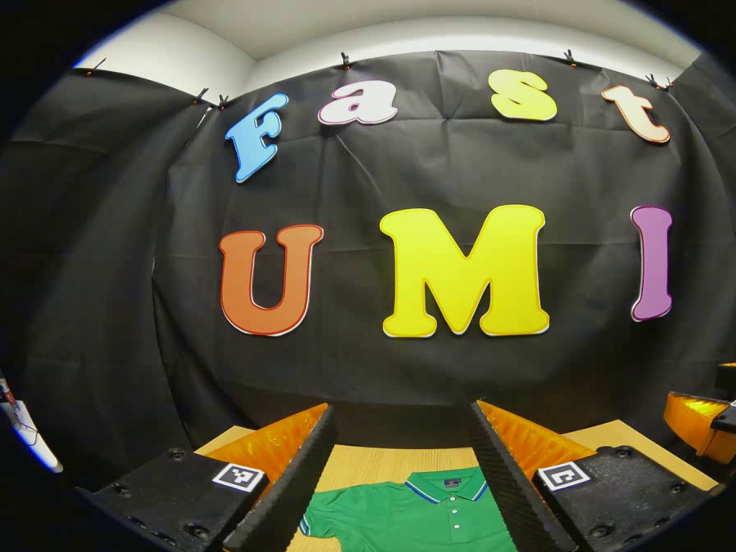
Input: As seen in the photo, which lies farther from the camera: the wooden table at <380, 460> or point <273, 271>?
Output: Point <273, 271>.
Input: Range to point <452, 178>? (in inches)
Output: 18.6 inches.
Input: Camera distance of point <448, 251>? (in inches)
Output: 18.4 inches.
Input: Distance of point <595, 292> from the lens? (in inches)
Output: 15.5 inches.
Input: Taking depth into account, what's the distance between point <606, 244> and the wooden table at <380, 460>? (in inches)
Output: 28.2 inches.
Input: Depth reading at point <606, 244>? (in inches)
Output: 15.3 inches.
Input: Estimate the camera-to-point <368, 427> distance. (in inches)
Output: 18.8 inches.
